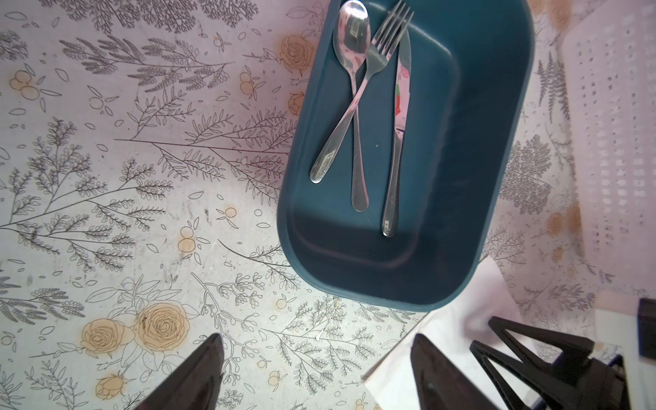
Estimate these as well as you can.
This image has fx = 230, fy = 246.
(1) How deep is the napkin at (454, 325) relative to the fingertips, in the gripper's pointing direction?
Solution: about 4.7 inches
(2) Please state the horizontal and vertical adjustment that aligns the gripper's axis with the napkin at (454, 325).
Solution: right 6.3 inches and down 5.4 inches
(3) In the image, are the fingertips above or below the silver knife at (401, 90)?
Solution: below
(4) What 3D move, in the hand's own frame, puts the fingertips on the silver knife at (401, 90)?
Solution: right 3.3 inches, up 3.5 inches and forward 7.3 inches
